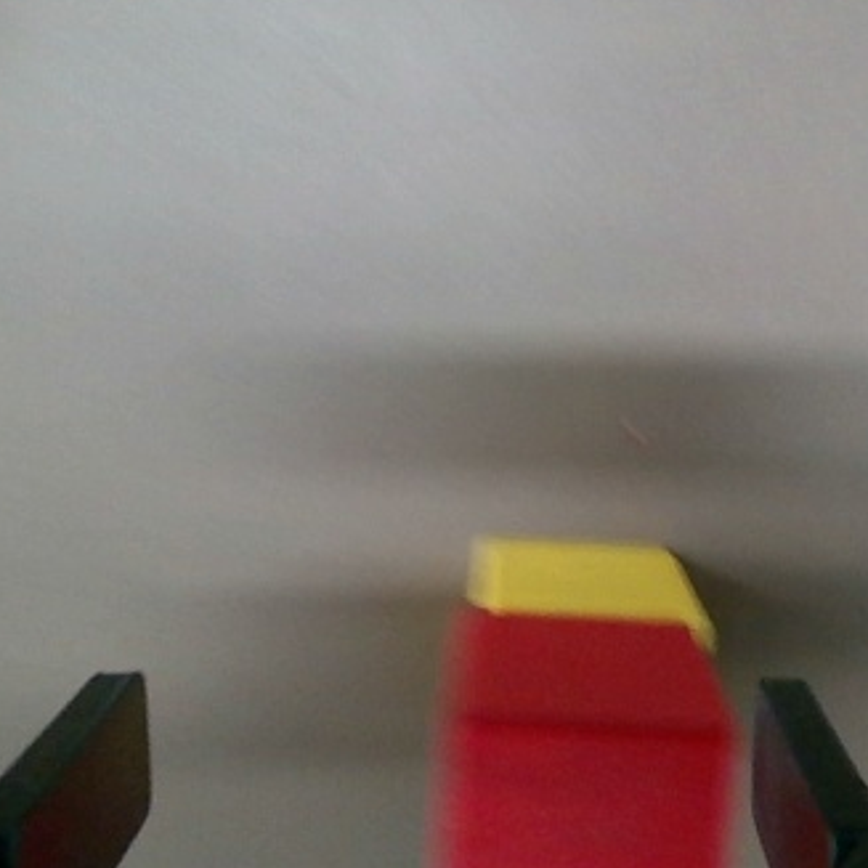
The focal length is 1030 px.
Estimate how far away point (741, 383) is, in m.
0.264
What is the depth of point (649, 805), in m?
0.174
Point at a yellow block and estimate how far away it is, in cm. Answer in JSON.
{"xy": [518, 577], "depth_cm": 24.4}
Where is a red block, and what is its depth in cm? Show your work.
Position in the image: (590, 731)
Edge pixels: (441, 771), (727, 790)
Size in pixels = sqrt((727 - 441)^2 + (790 - 771)^2) = 287 px
Actual size: about 4.9 cm
Distance = focal length * actual size / size in pixels = 1030 * 4.9 / 287 = 17.6 cm
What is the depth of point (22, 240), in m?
0.259
